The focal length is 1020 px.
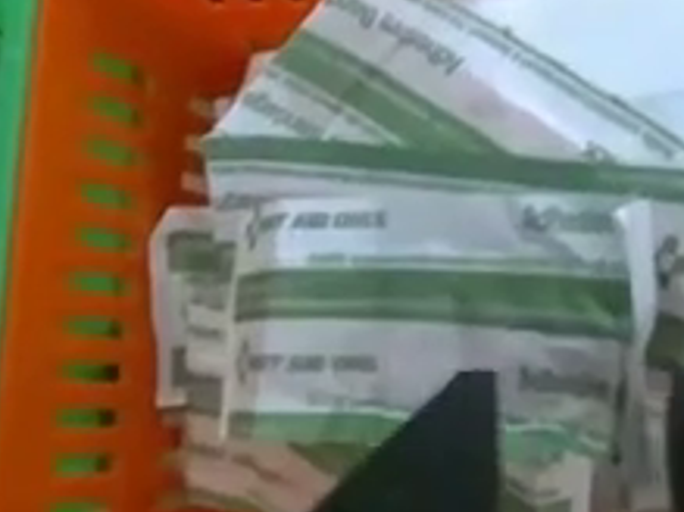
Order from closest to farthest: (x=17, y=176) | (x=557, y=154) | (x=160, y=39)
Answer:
1. (x=557, y=154)
2. (x=17, y=176)
3. (x=160, y=39)

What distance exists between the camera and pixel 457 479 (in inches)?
3.06

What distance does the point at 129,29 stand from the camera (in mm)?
172

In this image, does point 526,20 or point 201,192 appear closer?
point 526,20

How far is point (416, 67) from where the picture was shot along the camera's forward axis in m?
0.141

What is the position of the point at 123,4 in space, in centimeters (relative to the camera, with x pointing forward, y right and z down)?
(17.0, -3.4, -4.1)

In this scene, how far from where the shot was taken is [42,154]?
156 mm

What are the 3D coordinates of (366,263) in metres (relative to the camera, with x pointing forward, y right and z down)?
(0.142, 0.004, 0.001)

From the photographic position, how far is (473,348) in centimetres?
13.2

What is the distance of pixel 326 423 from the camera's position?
0.147m

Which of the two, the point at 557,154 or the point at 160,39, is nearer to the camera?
the point at 557,154

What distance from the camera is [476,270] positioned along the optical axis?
0.132 metres

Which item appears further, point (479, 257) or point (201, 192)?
point (201, 192)

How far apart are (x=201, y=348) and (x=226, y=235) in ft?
0.077

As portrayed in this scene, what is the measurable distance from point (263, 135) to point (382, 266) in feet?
0.094

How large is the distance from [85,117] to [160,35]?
0.021m

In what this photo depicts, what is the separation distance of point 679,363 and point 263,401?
6.4 centimetres

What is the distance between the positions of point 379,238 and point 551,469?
0.128 feet

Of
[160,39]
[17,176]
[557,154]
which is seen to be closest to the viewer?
[557,154]

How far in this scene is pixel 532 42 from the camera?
134 mm

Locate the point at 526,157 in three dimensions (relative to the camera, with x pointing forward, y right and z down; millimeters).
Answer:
(129, 24, -13)

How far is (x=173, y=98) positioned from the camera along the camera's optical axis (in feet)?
0.597

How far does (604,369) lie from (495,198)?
0.026 metres
